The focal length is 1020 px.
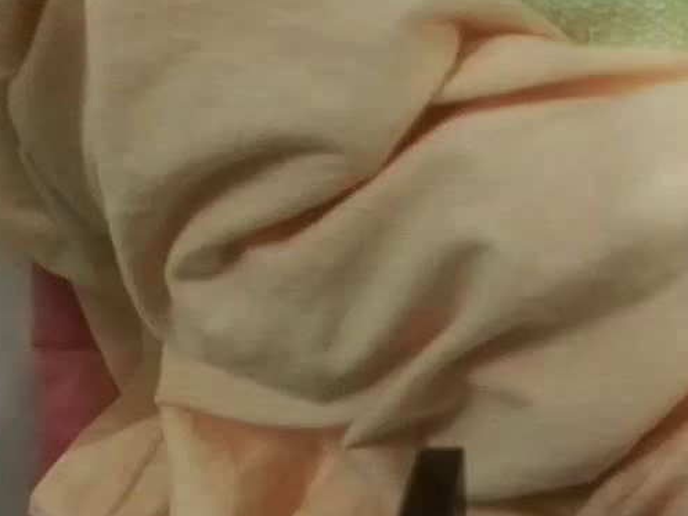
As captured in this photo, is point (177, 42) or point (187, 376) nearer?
point (177, 42)

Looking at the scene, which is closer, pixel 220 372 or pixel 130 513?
pixel 220 372

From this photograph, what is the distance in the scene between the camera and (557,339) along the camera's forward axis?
8.03 inches

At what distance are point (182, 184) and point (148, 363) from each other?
9.7 cm

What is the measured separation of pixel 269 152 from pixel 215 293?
4.1 cm

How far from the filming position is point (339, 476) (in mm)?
272

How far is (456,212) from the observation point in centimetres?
20.8

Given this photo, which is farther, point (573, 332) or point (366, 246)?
point (366, 246)

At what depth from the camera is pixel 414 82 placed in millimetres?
213

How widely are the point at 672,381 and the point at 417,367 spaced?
0.058 m

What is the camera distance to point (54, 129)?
25.9cm

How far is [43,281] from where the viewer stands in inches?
13.42

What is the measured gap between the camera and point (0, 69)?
260 mm

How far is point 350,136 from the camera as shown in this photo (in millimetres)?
215

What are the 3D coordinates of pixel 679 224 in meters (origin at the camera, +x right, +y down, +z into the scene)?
(0.063, -0.007, 0.186)

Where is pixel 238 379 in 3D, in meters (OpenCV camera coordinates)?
(-0.026, 0.031, 0.265)

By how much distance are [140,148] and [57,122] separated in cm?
3.2

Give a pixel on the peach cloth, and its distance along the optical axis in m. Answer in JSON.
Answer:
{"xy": [433, 258], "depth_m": 0.211}
